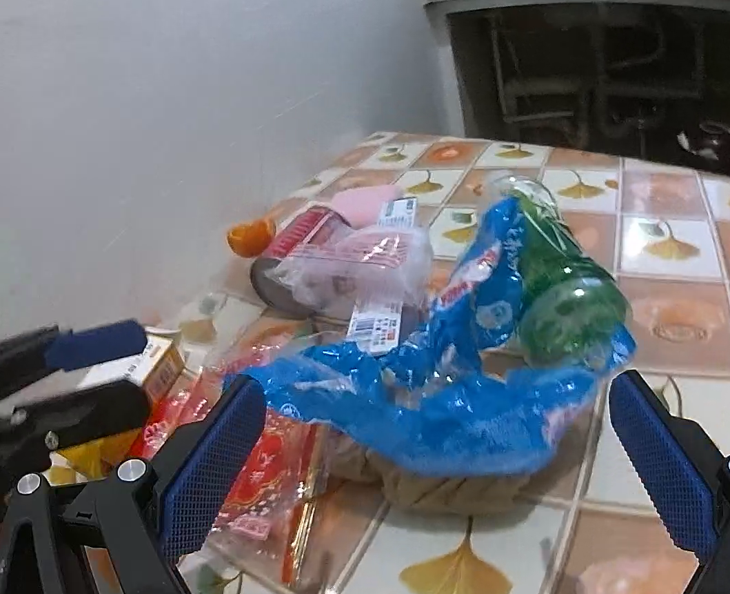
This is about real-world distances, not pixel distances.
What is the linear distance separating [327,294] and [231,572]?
0.197m

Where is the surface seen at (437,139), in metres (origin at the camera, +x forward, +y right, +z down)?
(0.654, 0.114, -0.257)

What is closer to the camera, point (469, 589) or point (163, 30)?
point (469, 589)

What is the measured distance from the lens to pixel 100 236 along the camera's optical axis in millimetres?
408

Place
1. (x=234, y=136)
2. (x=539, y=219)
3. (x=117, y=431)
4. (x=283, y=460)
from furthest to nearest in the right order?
1. (x=234, y=136)
2. (x=539, y=219)
3. (x=283, y=460)
4. (x=117, y=431)

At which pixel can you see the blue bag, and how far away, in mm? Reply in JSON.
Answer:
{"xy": [464, 416], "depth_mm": 156}

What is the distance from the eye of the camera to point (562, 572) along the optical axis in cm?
15.4

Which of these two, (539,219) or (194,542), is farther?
(539,219)

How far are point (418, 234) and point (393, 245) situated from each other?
0.066 ft

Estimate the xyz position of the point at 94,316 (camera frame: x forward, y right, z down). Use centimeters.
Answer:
(41.1, -31.0, 2.7)

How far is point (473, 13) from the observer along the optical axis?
3.795 feet

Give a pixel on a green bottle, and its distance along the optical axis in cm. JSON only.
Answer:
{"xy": [560, 292], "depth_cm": 21.2}

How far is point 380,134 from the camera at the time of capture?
0.766 m

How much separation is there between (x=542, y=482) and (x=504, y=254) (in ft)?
0.405

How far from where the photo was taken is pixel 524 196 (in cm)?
30.4

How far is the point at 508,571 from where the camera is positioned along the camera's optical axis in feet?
0.538

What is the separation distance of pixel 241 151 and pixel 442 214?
0.315 meters

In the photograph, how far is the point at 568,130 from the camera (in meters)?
1.348

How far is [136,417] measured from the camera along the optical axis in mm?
130
